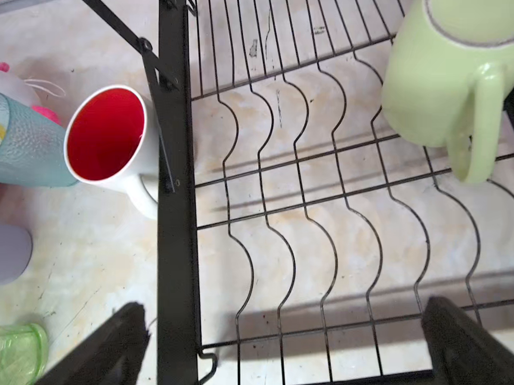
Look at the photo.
### Suppose the planner flips the frame vertically. Which side, right or left, holds the pale-green mug?
1) right
2) left
1)

### Should someone behind the camera, looking the same way, grab the pale-green mug with their right or left hand to avoid reaching across their body?
1) left
2) right
2)

